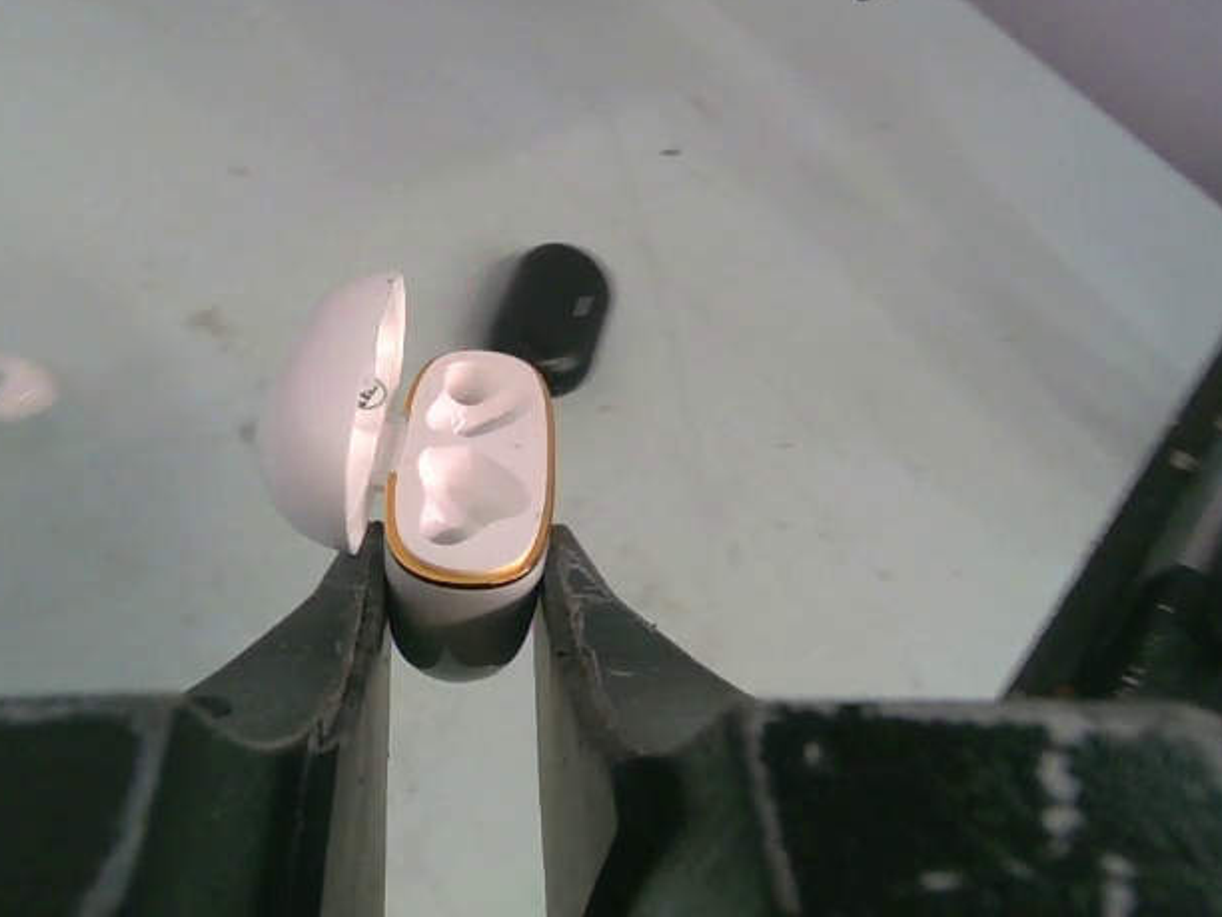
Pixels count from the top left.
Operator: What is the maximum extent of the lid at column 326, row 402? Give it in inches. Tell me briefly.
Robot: Roughly 1.4 inches at its longest.
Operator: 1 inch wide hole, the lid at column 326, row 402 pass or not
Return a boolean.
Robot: true
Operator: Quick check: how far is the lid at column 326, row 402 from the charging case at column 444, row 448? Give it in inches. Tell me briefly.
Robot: 0.7 inches or so.
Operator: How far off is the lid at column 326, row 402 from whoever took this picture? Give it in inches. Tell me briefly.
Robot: About 4.2 inches from the camera.
